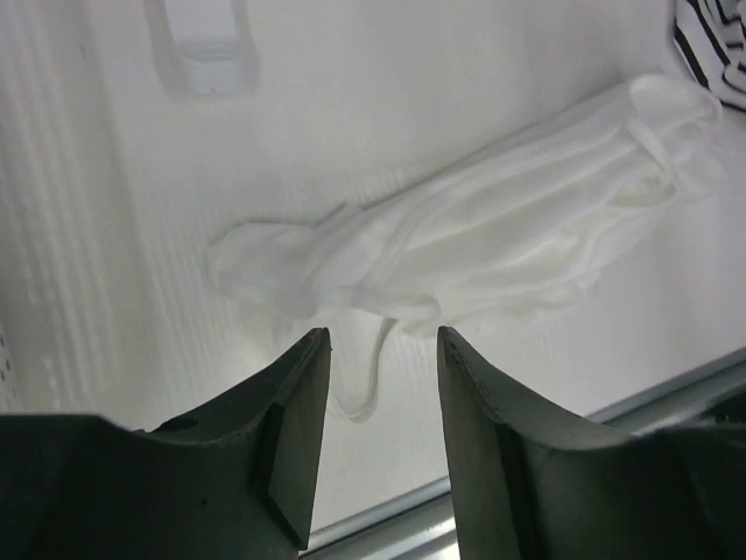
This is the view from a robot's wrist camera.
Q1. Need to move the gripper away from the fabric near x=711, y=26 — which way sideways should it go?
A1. left

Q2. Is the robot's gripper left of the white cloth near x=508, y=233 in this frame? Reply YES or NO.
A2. YES

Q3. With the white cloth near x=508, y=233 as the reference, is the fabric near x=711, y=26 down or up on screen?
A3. up

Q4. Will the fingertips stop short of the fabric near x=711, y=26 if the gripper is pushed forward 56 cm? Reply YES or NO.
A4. NO

